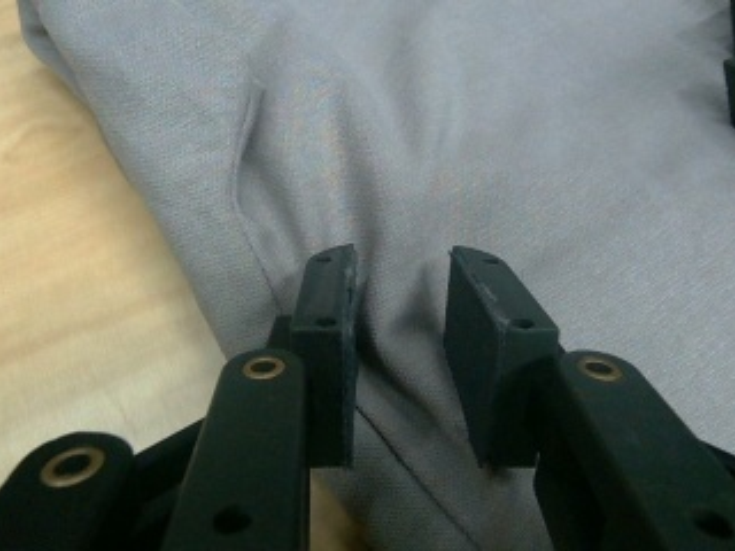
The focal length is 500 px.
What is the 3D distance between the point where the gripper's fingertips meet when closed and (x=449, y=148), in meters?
0.042

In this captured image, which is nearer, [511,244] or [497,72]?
[511,244]

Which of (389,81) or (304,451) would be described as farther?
(389,81)

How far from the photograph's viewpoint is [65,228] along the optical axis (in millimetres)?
126

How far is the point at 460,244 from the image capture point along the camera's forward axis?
107mm

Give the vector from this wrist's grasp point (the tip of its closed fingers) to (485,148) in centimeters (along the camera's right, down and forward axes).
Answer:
(2.2, -3.9, 1.1)

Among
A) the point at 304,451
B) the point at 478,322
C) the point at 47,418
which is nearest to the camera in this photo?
the point at 304,451

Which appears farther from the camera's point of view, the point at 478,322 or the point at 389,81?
the point at 389,81

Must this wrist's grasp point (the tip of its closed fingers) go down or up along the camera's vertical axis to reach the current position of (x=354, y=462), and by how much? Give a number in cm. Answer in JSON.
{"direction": "down", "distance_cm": 2.5}

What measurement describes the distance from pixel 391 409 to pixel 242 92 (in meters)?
0.083

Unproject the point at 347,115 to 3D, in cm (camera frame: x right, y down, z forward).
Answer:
(-0.5, -3.8, 12.0)

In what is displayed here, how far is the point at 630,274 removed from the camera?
0.345ft

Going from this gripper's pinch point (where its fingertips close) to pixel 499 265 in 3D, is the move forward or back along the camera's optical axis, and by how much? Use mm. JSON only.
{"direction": "back", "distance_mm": 25}

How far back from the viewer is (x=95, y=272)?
120mm

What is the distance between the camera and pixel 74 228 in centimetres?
12.6

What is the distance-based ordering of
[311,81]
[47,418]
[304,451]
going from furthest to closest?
[311,81]
[47,418]
[304,451]

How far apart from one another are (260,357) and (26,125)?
12.3cm

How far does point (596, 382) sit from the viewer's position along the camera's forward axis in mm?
67

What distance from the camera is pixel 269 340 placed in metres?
0.081

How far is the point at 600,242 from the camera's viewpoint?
0.110 meters

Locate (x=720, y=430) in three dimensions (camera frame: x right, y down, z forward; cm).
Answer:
(6.4, 2.8, 9.1)

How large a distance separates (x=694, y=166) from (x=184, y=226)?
0.130 metres

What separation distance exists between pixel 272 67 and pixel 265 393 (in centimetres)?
9.7

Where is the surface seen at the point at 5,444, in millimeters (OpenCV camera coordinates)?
(-74, 35, 100)

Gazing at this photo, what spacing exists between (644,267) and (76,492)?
10.8 cm

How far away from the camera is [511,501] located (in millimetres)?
84

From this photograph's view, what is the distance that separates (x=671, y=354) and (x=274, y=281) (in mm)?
79
